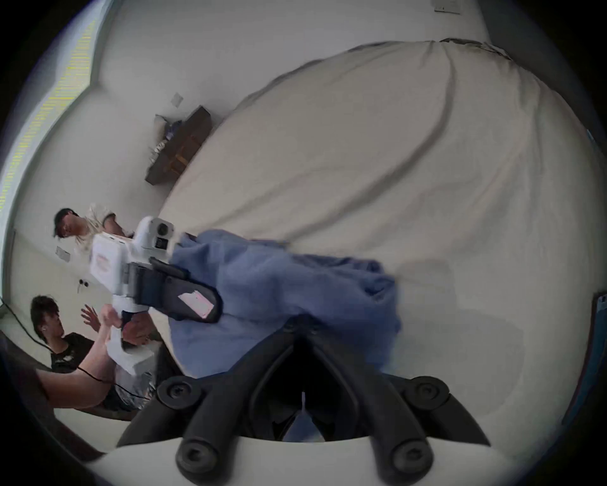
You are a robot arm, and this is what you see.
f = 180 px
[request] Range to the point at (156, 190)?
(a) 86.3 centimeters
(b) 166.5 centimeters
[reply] b
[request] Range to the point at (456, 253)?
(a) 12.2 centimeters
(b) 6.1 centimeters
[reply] a
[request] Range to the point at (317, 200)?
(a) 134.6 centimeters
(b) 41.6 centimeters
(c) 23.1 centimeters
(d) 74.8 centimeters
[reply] c
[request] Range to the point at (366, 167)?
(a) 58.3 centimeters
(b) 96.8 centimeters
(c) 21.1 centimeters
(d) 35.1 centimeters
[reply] c
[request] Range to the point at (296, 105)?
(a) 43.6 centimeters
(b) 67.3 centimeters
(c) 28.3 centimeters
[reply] a
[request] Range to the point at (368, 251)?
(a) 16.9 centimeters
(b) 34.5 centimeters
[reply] a
